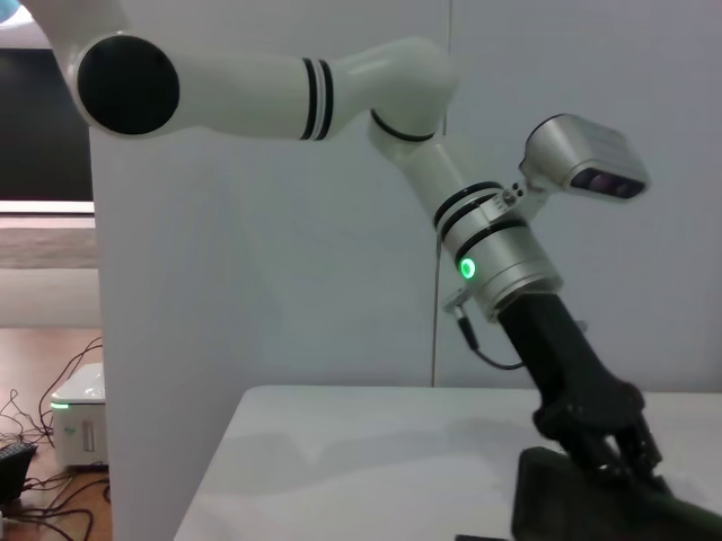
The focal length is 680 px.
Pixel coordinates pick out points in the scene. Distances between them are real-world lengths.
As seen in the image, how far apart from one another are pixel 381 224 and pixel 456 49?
0.206 metres

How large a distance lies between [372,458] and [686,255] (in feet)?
1.521

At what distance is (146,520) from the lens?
0.851m

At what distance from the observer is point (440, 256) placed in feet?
2.626

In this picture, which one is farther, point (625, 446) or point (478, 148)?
point (478, 148)

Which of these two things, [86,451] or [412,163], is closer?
[412,163]

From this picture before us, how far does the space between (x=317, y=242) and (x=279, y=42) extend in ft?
0.719

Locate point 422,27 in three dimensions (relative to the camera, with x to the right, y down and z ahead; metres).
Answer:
(0.056, -0.257, 0.720)

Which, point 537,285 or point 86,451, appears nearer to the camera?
point 537,285

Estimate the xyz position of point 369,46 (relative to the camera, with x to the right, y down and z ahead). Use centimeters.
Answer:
(0.1, -23.8, 72.4)

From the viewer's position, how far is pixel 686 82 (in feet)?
2.501

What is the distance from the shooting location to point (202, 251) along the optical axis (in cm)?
77.1

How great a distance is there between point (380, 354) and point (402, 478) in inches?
9.31

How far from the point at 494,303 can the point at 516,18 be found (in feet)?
1.276

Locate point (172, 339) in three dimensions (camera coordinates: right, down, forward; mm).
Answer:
(-228, 78, 794)

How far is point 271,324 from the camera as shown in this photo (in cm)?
80.2

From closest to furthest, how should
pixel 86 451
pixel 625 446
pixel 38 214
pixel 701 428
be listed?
pixel 625 446
pixel 701 428
pixel 86 451
pixel 38 214

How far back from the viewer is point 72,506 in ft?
6.275

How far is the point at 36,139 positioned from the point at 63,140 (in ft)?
0.564

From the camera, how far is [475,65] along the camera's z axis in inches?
29.01

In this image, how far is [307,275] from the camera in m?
0.791

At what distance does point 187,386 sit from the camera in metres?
0.811

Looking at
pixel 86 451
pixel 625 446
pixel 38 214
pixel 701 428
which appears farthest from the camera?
pixel 38 214
